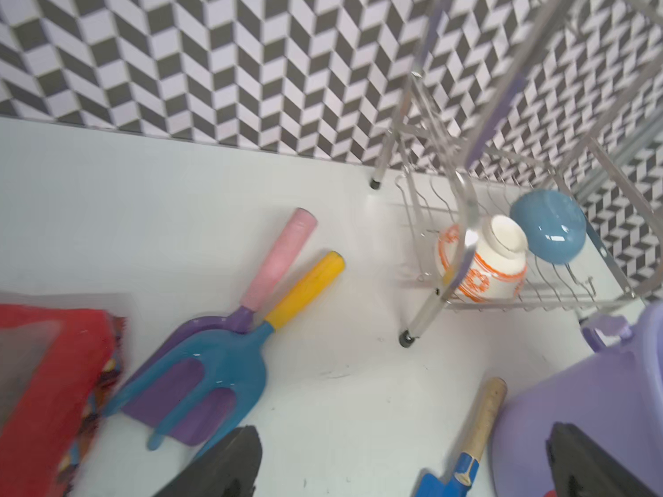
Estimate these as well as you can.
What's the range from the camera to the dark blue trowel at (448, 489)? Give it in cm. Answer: 23.9
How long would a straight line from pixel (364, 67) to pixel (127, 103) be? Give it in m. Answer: 0.279
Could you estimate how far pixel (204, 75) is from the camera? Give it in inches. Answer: 15.0
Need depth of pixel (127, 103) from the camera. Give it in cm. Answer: 39.6
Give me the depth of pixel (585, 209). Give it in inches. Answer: 25.7
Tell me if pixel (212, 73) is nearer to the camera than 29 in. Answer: Yes.
